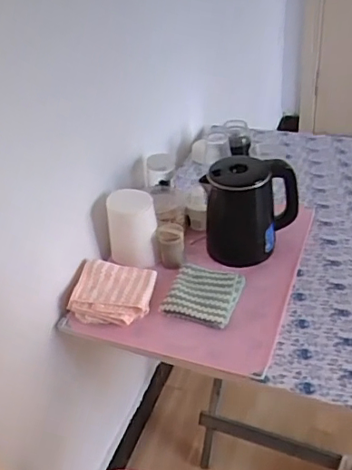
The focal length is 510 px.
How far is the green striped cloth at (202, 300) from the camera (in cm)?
88.0
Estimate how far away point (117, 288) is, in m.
0.872
